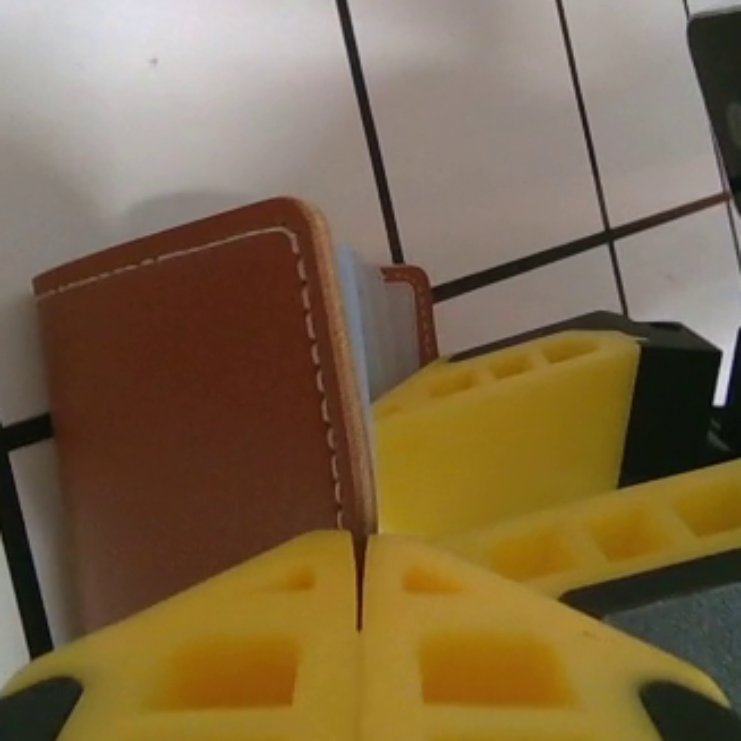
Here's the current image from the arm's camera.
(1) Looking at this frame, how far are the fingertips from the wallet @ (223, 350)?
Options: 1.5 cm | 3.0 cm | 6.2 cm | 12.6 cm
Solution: 3.0 cm
